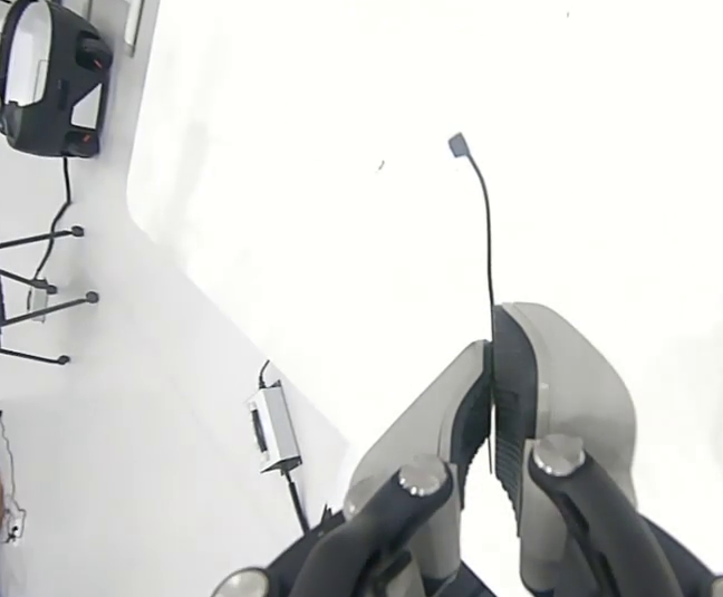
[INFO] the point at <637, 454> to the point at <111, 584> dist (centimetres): 322
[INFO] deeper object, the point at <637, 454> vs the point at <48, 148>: point at <48, 148>
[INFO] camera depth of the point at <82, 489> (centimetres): 318
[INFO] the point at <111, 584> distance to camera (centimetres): 281
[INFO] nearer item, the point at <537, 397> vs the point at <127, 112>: point at <537, 397>
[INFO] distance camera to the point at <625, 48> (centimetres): 25
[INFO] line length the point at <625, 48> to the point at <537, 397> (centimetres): 24
